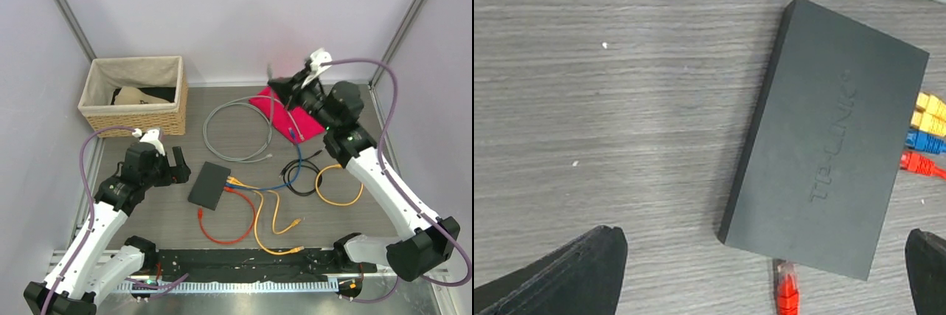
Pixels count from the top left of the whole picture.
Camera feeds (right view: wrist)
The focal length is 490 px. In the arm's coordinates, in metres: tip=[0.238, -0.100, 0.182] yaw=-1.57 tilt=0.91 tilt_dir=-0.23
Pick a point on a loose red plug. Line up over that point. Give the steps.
Loose red plug: pixel (787, 292)
Where the gripper would land: (692, 204)
Error right in the image ~ 0.059 m
Error up in the image ~ -0.057 m
Image right, in the arm's axes = (cos(yaw), sin(yaw)) = (cos(-1.57), sin(-1.57)) = (0.001, -1.000)
Image up, in the arm's axes = (-sin(yaw), cos(yaw)) = (1.000, 0.001)
Move = error right * image right + error up * image up = 0.059 * (0.001, -1.000) + (-0.057) * (1.000, 0.001) = (-0.057, -0.059) m
Target = tip + move = (0.238, -0.100) + (-0.057, -0.059) = (0.181, -0.159) m
Length of the move = sqrt((-0.057)**2 + (-0.059)**2) = 0.082 m
Already lined up (within 0.02 m)? 0.082 >= 0.02, so no
